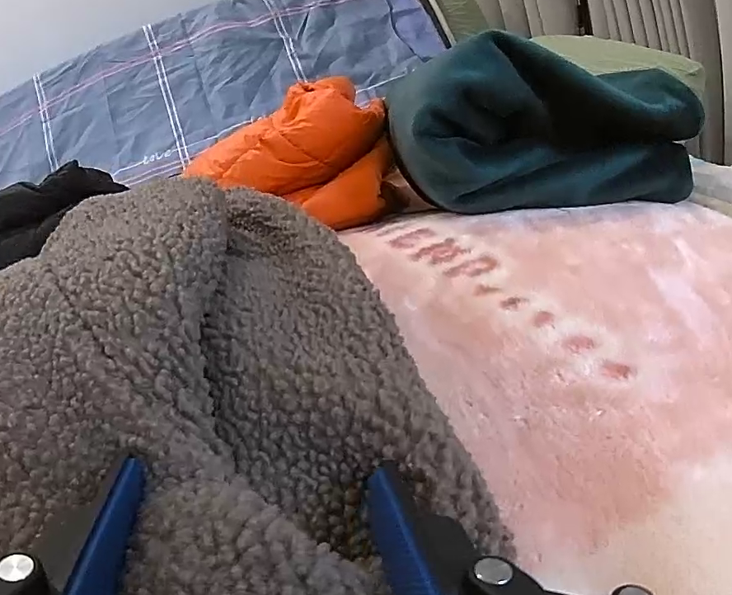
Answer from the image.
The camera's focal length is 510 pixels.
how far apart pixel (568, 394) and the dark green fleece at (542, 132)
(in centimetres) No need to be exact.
It comes to 21 cm.

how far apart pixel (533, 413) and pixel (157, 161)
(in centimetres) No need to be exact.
It comes to 101 cm.

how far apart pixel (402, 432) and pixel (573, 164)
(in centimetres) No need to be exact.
It comes to 27 cm.

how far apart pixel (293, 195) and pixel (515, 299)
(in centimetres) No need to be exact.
It comes to 21 cm.

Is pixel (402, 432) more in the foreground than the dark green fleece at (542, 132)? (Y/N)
Y

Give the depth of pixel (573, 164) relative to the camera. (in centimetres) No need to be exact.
Around 32 cm.

